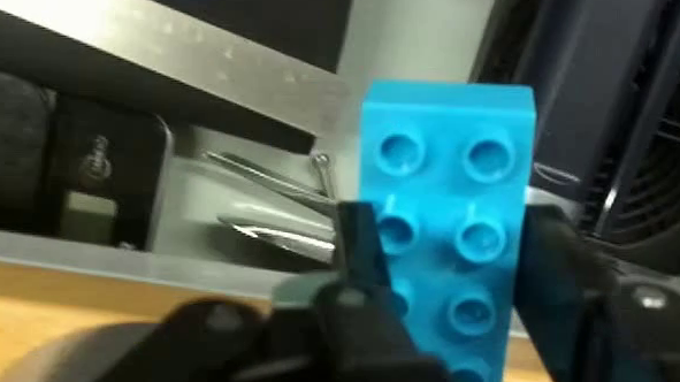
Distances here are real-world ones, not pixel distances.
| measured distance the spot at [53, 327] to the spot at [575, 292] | 18.7 centimeters |
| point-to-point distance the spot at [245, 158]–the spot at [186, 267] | 7.5 centimeters |
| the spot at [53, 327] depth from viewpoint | 27.0 centimeters |
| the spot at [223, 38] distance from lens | 34.4 centimeters |
